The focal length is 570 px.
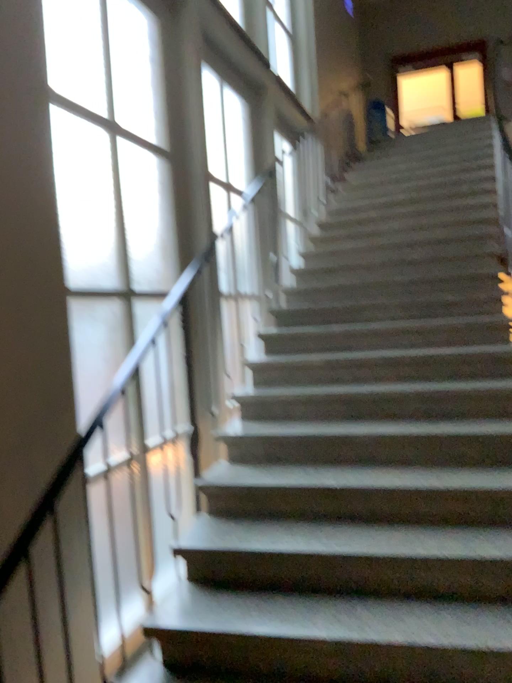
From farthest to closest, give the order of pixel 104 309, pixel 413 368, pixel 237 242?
pixel 237 242
pixel 413 368
pixel 104 309

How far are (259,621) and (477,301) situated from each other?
2.47 m

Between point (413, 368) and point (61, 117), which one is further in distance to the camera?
point (413, 368)

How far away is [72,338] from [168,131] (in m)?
1.73

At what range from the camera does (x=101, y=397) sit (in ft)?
8.73

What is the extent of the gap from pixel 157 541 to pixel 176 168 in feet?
7.46

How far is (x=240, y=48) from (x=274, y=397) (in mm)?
2784

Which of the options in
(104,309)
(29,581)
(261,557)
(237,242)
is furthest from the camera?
(237,242)

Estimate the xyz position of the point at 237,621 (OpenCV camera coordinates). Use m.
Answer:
(-0.06, 1.01, 2.01)

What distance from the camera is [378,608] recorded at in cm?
203

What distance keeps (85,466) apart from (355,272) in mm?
2845

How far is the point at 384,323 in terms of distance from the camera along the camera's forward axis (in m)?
3.67

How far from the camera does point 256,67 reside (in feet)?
15.5

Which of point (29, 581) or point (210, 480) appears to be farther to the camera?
point (210, 480)

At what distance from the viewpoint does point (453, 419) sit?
9.10ft

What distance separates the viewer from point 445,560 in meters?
2.11

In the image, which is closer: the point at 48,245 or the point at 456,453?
the point at 48,245

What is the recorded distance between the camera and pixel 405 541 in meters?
2.18

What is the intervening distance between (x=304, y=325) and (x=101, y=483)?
220cm

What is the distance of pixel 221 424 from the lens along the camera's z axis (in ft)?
12.0

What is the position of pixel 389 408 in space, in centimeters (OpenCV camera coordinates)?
(68, 38, 291)

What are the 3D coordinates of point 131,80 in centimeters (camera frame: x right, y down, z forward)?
(-77, -158, 357)

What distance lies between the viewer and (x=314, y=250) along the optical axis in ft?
16.3
